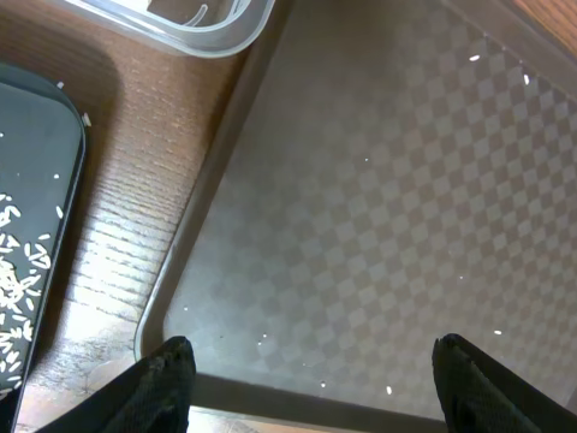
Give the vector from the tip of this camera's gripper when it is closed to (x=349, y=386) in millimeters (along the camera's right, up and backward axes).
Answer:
(39, -90, -185)

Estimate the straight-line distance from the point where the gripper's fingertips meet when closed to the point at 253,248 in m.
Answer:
0.145

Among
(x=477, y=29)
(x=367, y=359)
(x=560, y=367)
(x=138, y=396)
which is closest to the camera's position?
(x=138, y=396)

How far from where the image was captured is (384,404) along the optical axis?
293 millimetres

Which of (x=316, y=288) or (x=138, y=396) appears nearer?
(x=138, y=396)

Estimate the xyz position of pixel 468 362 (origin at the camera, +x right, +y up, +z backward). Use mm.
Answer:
(36, -29, -75)

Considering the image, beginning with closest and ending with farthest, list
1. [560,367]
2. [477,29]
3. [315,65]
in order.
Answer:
[315,65], [477,29], [560,367]

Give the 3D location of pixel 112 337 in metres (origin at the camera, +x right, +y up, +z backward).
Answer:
(-0.100, -0.069, -0.229)

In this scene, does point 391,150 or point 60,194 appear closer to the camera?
point 60,194

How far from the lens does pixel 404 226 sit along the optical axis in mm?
261

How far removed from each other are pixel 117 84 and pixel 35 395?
17.7 cm

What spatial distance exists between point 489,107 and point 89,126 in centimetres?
24.6

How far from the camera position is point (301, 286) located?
0.823 ft

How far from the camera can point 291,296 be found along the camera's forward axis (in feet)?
0.823

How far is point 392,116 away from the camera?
0.790ft

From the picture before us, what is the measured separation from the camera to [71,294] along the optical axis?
218 mm

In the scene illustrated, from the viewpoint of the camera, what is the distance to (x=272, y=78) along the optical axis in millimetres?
217

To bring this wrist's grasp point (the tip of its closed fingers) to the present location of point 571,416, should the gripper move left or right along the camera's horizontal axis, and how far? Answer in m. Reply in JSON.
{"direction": "right", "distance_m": 0.037}

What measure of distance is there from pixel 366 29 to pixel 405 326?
0.665 ft

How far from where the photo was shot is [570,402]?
35.7cm

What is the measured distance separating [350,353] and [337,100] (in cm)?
17.1

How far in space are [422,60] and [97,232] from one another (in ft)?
0.702

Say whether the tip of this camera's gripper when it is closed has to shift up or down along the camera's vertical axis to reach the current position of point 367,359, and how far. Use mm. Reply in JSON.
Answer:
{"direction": "down", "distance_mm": 69}

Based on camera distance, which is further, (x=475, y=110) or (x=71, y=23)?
(x=475, y=110)

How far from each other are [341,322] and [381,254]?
54 millimetres

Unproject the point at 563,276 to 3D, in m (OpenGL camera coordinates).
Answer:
(0.236, -0.051, -0.317)

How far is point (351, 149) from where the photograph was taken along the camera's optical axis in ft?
0.784
